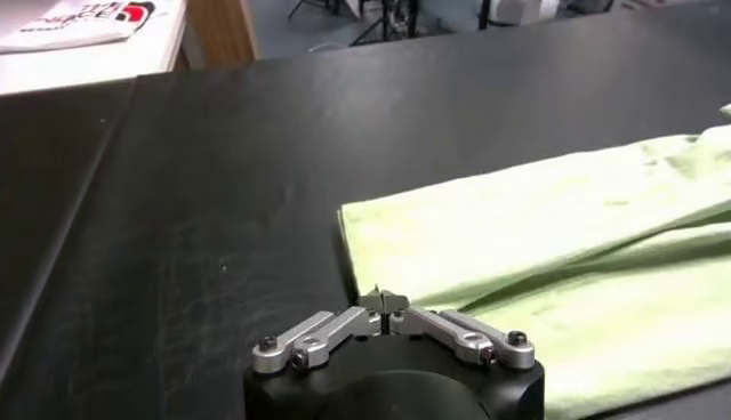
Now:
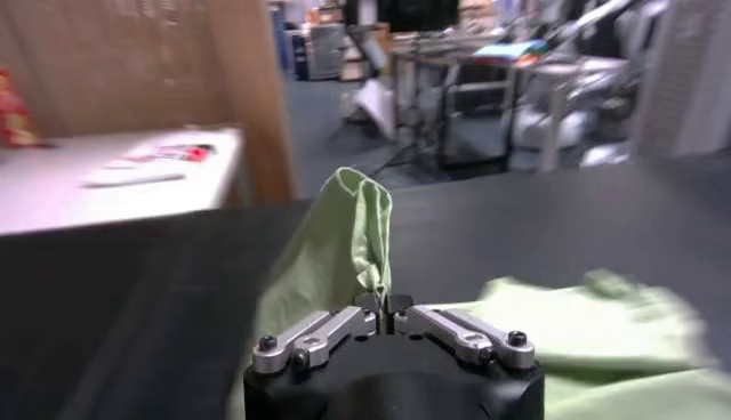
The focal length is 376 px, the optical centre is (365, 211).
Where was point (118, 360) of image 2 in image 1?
[79, 225]
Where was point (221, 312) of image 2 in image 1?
[188, 174]
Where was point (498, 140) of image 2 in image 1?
[474, 14]
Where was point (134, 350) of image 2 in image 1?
[96, 216]
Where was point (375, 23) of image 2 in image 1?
out of view
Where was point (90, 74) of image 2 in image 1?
out of view
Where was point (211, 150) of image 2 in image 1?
[151, 8]
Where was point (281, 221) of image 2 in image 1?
[244, 82]
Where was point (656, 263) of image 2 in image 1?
[643, 110]
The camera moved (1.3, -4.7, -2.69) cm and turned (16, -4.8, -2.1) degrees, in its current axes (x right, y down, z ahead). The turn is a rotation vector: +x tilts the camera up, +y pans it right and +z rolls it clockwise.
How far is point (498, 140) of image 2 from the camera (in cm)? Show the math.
Same point in image 1: (474, 14)
Lens distortion: small
Without the rotation = (474, 14) rotated by (-16, 4.8, 2.1) degrees = (502, 134)
Disparity in y = 134 − 140 = -6 px, too small to triangulate
Depth ≈ 316.3 cm
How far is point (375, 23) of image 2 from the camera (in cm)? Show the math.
Same point in image 1: out of view, so can't triangulate
Depth ≈ 285.0 cm
